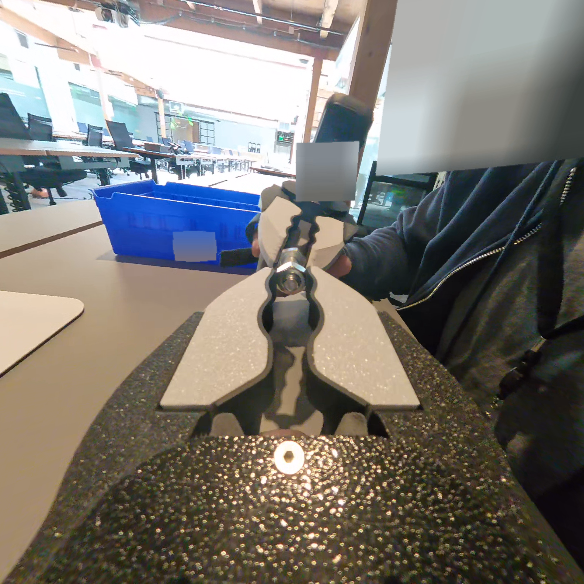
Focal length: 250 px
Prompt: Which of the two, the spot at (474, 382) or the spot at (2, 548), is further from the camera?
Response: the spot at (474, 382)

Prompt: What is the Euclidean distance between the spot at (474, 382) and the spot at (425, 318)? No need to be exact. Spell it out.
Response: ten centimetres

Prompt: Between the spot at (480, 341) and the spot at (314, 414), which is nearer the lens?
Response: the spot at (314, 414)

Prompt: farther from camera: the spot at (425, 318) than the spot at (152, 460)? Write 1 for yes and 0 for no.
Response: 1

